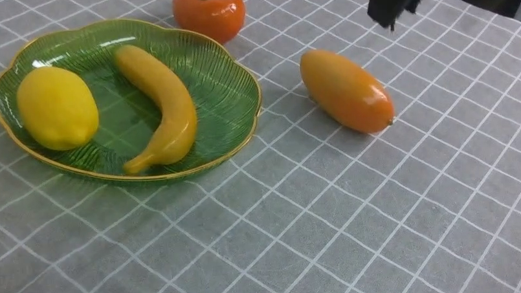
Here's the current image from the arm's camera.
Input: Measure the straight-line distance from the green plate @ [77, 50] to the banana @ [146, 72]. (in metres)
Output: 0.082 metres.
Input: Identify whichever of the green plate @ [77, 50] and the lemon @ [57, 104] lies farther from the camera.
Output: The green plate.
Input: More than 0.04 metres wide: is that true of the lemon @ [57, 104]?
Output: Yep.
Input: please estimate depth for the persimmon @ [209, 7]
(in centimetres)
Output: 64.4 centimetres.
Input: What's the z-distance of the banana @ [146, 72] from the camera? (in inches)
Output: 23.0 inches.
